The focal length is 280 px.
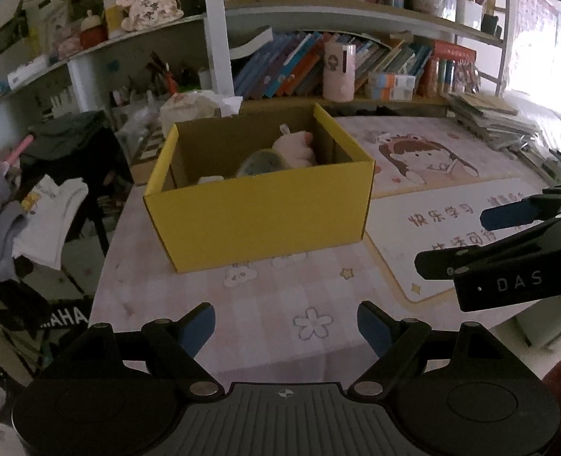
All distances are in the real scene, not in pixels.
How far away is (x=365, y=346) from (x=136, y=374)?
0.24 metres

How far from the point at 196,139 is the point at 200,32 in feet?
1.83

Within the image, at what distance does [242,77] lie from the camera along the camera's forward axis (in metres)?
0.68

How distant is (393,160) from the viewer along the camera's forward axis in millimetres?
517

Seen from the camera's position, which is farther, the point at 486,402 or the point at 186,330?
the point at 186,330

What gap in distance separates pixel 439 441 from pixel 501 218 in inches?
8.32

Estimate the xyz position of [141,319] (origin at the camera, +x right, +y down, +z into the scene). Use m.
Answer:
(-0.160, 0.103, 0.280)

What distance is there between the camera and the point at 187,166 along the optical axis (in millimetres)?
456

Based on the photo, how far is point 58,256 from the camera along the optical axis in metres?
0.40

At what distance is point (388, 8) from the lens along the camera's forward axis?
0.54m

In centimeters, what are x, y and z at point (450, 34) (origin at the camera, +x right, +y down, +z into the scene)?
(70.1, -82.3, 79.9)

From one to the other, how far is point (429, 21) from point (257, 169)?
71.3 centimetres

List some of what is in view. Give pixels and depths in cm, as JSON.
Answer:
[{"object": "pink plush", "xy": [294, 148], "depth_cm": 41.4}, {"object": "yellow cardboard box", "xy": [256, 208], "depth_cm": 28.6}]

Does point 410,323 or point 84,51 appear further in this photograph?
point 84,51

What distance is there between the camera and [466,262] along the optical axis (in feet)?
0.36

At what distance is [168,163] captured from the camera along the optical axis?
0.34m

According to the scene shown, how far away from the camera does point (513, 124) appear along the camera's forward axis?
56.0 centimetres

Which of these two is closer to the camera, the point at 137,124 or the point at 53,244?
the point at 53,244
